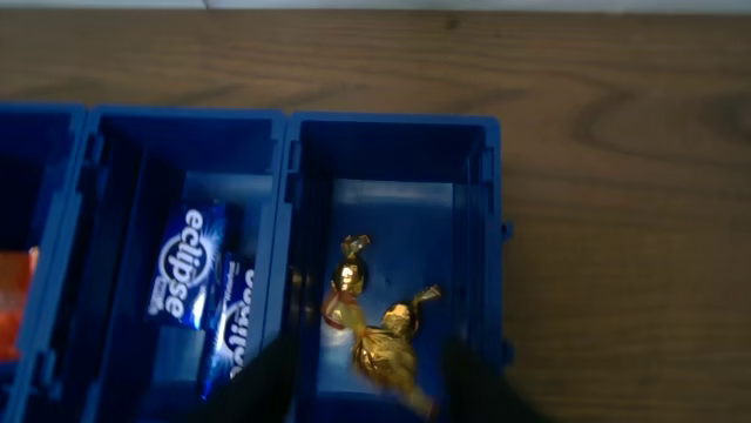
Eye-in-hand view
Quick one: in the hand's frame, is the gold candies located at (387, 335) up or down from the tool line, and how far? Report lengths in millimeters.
97 down
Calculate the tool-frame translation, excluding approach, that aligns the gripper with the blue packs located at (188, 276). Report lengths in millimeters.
110 left, then 63 down
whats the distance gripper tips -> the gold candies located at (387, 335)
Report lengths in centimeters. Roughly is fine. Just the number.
14
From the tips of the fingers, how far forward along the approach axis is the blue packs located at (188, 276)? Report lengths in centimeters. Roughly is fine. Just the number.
10
